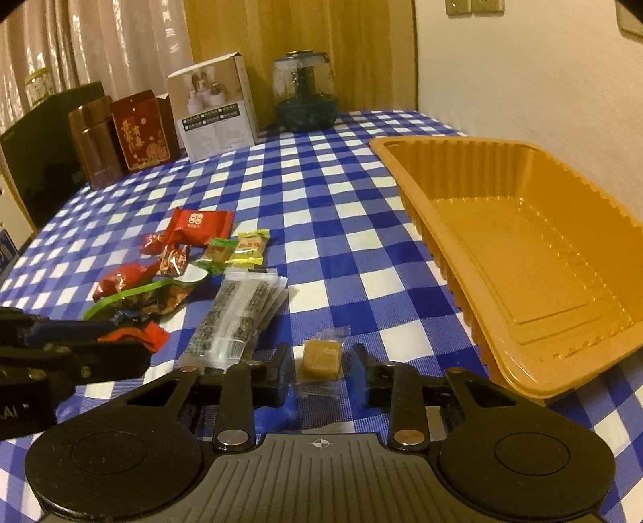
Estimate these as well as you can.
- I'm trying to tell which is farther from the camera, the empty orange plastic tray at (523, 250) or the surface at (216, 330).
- The empty orange plastic tray at (523, 250).
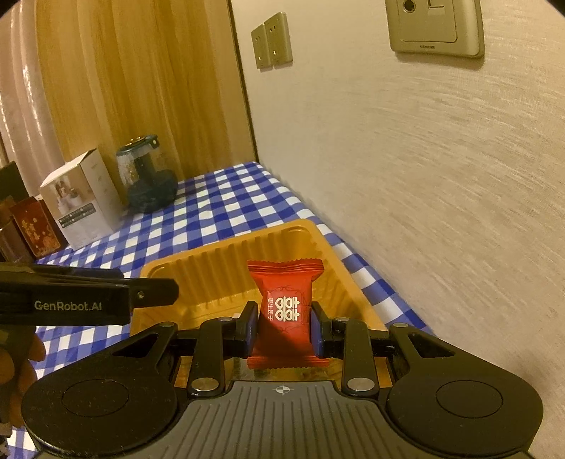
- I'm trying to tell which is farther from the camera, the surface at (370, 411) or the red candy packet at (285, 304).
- The red candy packet at (285, 304).
